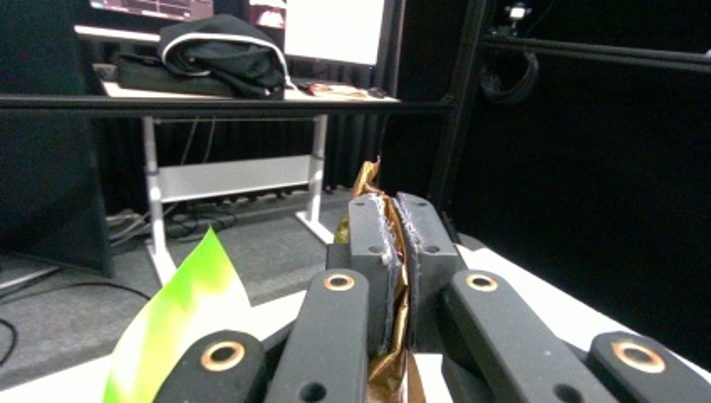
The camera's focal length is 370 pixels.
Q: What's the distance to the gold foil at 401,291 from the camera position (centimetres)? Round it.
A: I'd say 9 cm.
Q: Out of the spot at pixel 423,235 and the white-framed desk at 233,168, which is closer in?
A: That's the spot at pixel 423,235.
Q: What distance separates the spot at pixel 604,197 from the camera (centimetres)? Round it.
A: Depth: 116 cm.
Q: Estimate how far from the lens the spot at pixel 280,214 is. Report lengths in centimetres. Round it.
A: Close to 203 cm.
